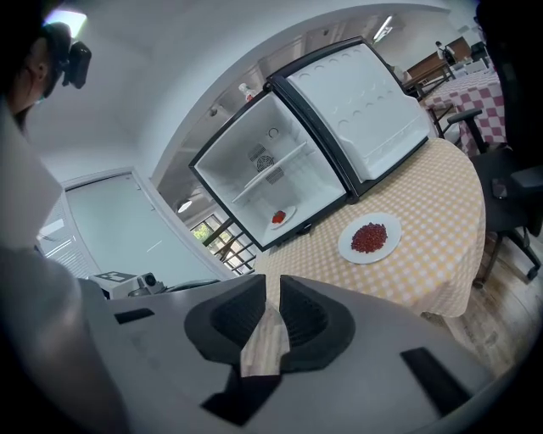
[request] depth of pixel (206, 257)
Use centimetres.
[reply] roughly 149.2 centimetres
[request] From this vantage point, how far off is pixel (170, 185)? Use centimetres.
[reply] roughly 312.4 centimetres
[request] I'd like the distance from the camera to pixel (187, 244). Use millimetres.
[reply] roughly 1432 millimetres
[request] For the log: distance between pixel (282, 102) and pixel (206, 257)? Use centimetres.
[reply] roughly 170.5 centimetres
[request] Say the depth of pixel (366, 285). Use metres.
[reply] roughly 0.187 metres
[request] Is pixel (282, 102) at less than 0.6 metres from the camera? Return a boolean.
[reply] true
